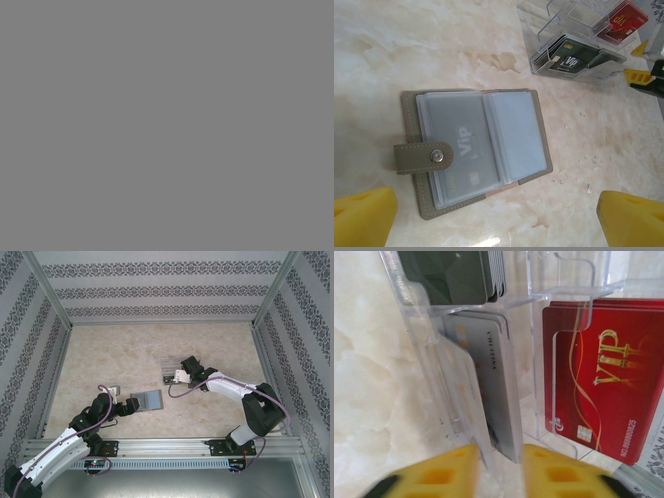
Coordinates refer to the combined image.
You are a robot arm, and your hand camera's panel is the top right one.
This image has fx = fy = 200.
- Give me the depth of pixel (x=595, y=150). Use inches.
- Approx. 12.7 inches
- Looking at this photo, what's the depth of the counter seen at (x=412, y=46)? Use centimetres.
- Approx. 18.1 centimetres
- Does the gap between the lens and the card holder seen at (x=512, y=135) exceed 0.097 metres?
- Yes
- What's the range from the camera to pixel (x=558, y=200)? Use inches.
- Approx. 9.8 inches
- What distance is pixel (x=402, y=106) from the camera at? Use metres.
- Approx. 0.164 metres
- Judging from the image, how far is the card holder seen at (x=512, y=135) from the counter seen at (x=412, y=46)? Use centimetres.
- Approx. 12.8 centimetres
